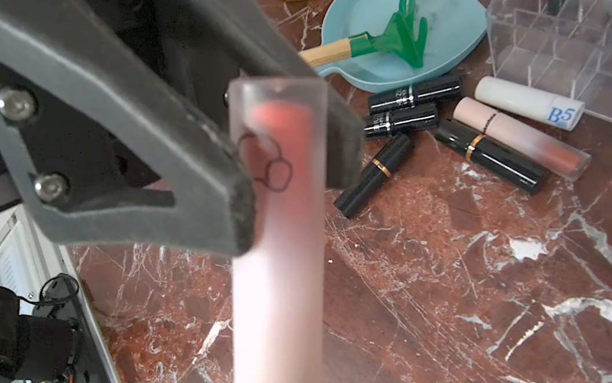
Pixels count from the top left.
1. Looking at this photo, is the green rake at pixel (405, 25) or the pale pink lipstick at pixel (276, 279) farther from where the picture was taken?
The green rake is farther.
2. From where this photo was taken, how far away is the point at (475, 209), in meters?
The camera is 0.301 m from the point at (475, 209).
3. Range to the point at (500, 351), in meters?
Looks like 0.264 m.
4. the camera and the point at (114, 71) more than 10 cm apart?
no
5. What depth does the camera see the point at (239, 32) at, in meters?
Roughly 0.091 m from the viewpoint.
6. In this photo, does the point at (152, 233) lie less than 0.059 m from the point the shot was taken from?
no
